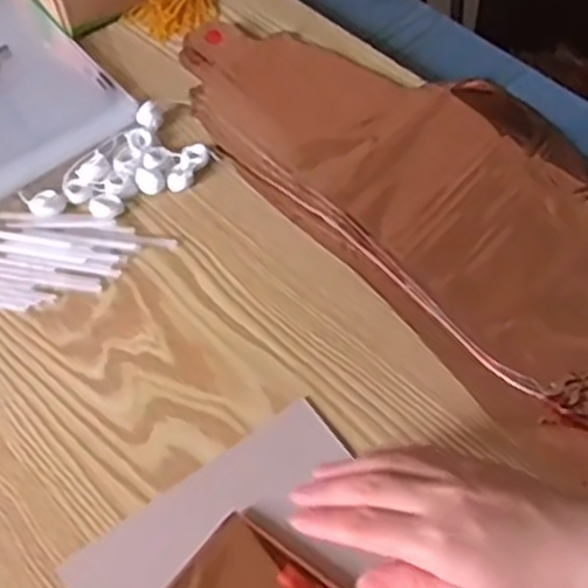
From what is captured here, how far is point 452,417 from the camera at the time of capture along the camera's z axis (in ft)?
1.61

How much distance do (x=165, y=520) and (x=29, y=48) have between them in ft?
1.38

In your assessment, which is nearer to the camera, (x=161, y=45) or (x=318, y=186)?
(x=318, y=186)

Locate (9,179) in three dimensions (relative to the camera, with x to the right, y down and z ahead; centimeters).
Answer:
(-20.6, -8.4, 60.7)

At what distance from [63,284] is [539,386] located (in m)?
0.31

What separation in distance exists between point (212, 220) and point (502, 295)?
20.5cm

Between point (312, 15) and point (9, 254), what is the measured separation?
1.040ft

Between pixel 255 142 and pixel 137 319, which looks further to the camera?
pixel 255 142

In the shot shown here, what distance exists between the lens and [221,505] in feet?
1.53

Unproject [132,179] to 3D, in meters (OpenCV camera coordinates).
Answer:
(-0.115, -0.082, 0.592)

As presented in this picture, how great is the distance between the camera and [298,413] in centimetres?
49.4

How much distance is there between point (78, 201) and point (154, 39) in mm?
183

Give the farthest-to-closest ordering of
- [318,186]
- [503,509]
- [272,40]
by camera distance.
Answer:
[272,40]
[318,186]
[503,509]

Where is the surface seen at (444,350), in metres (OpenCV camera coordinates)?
(0.095, 0.035, 0.514)

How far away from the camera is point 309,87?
0.64 meters

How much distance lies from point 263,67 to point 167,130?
0.308 feet

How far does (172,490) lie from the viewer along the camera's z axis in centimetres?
47.3

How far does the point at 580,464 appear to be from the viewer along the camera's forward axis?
468mm

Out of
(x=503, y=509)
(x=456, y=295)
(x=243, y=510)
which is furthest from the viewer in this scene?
(x=456, y=295)

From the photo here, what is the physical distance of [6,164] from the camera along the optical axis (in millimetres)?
614

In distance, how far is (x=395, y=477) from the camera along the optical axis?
1.314 feet

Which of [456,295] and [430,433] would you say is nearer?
[430,433]

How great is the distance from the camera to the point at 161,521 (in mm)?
463
